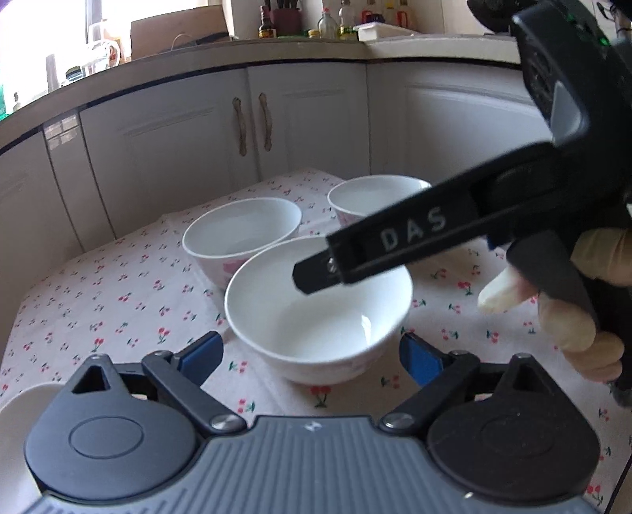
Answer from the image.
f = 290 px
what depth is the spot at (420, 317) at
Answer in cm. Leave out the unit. 21.0
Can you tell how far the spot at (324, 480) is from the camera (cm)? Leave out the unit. 4.4
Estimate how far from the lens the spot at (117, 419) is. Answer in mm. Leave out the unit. 52
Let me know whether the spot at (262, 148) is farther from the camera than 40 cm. Yes.
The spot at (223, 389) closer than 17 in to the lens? Yes.
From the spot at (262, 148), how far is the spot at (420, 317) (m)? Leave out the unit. 0.592
